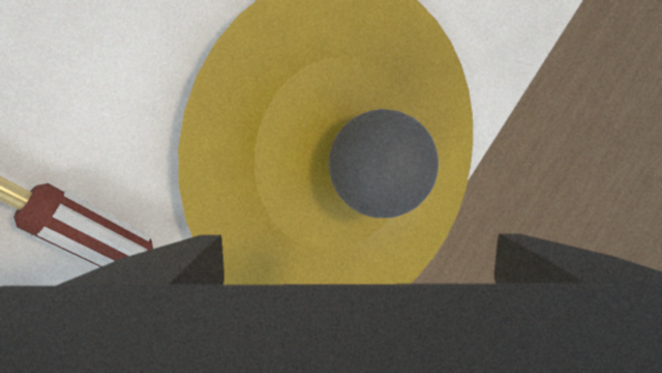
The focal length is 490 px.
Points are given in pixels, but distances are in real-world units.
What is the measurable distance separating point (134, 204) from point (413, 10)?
0.192 meters

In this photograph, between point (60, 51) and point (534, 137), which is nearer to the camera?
point (60, 51)

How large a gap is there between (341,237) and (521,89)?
193mm

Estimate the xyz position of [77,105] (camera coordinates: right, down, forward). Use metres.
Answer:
(-0.113, -0.036, 0.221)

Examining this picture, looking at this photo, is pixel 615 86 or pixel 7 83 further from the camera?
pixel 615 86

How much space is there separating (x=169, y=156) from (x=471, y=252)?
1.568m

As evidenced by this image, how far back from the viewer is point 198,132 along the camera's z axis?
0.784ft

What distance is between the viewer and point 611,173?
6.894 ft

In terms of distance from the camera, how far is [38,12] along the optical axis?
0.678 ft

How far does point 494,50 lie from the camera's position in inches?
14.19

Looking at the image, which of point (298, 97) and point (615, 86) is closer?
point (298, 97)

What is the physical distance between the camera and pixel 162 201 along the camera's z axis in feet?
0.818

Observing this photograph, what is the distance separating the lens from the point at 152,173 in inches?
9.61

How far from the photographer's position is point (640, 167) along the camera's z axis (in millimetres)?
2228

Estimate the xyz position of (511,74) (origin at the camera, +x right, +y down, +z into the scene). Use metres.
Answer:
(0.137, -0.085, 0.375)

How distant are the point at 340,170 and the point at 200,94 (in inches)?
3.14

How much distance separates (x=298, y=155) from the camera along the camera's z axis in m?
0.282
